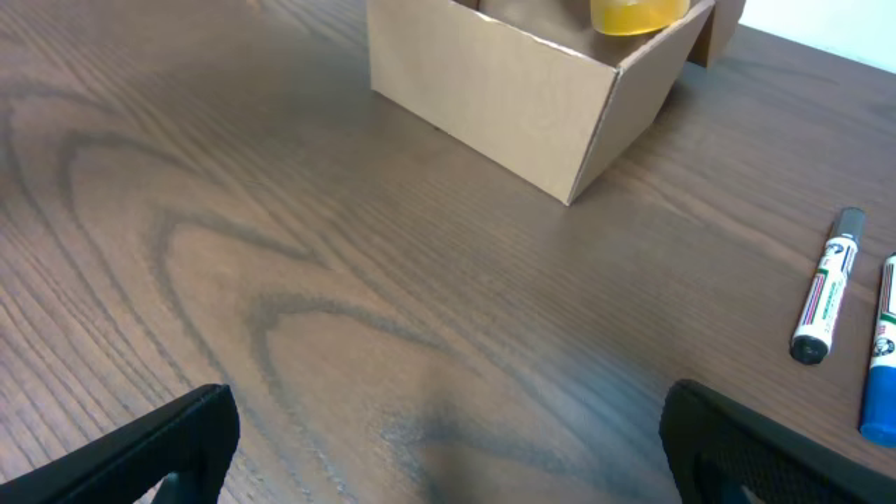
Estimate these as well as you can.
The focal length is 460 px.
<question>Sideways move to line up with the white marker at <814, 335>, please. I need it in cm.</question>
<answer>19.3 cm right.</answer>
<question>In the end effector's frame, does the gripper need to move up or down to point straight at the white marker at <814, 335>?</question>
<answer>Down.</answer>
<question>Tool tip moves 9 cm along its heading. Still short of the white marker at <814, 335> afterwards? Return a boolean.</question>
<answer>True</answer>
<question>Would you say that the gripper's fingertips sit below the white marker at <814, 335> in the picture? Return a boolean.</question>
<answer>True.</answer>
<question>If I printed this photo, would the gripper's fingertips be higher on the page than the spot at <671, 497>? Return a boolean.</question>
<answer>True.</answer>
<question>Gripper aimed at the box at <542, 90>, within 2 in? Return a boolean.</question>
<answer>False</answer>
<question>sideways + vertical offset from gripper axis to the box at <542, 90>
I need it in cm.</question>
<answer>5.6 cm right; 4.6 cm up.</answer>
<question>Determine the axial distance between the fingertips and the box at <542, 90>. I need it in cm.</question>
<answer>~20.9 cm.</answer>
